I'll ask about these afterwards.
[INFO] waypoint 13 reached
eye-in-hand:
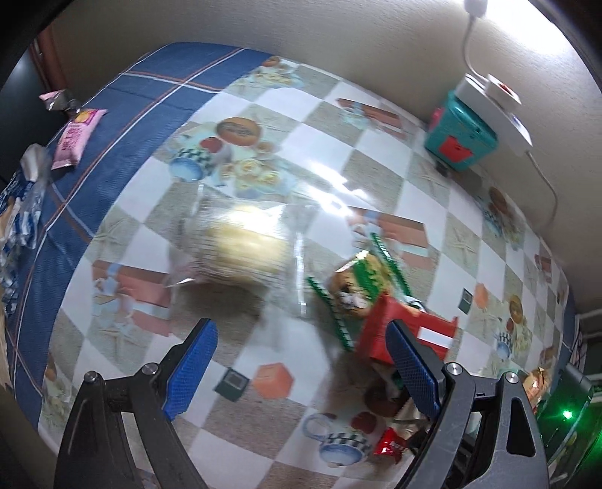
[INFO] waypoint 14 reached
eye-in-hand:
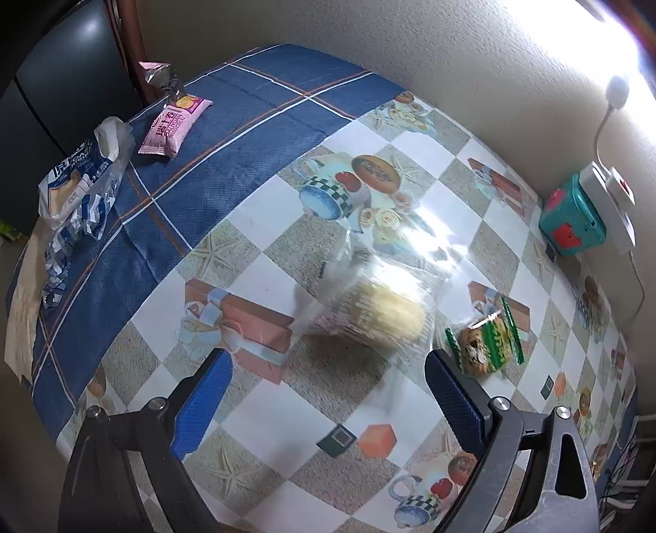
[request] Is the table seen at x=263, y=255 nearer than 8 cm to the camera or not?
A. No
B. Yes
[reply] A
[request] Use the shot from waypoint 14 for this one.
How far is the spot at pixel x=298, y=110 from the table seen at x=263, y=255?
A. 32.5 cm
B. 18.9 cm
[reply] B
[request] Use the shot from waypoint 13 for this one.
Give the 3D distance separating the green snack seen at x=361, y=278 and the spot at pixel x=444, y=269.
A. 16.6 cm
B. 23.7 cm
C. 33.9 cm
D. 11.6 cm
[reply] D
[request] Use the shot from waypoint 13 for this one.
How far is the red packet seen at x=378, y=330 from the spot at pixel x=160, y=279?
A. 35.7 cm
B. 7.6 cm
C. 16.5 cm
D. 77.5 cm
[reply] C
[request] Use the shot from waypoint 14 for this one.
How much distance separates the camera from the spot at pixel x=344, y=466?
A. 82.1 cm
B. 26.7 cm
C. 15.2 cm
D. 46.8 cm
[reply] C
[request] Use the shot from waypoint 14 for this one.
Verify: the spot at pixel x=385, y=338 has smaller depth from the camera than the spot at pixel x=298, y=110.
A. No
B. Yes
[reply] B
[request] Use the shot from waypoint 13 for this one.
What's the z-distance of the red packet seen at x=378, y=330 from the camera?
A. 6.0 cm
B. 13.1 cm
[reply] B
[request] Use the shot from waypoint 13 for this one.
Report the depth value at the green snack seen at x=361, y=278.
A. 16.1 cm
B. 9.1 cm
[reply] A
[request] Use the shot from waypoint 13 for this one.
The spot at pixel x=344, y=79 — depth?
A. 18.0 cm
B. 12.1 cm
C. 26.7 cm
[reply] C
